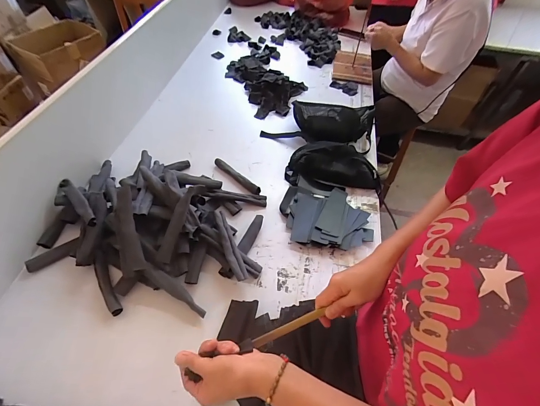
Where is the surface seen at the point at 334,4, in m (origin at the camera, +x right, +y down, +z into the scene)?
(0.363, -1.112, 1.591)

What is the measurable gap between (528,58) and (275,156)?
5.713 feet

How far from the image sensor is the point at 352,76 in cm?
132.5

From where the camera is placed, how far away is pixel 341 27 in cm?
166.5

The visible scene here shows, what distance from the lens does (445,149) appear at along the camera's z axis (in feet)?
6.70

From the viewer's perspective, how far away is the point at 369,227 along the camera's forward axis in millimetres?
815

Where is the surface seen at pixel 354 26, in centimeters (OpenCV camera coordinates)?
(53.0, -110.5, 177.8)

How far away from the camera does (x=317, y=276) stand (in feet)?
2.34

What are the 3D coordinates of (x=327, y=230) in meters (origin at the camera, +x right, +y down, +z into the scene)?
(0.157, 0.074, 0.771)

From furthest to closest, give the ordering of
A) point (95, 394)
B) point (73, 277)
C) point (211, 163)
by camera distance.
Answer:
point (211, 163)
point (73, 277)
point (95, 394)

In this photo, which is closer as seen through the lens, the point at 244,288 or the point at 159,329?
the point at 159,329

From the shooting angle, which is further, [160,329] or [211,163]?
[211,163]

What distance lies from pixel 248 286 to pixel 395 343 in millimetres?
403

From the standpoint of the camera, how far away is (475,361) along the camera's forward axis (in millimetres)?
216

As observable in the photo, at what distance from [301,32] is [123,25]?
3.544 ft

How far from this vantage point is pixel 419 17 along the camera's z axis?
1146mm

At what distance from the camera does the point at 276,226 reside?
0.81 m

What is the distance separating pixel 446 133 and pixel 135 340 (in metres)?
2.28

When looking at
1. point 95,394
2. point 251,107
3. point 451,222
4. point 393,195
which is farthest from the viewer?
point 393,195

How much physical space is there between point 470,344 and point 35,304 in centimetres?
82.4

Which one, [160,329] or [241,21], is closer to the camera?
[160,329]

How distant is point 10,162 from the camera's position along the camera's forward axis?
654mm

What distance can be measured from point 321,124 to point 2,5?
2.33m
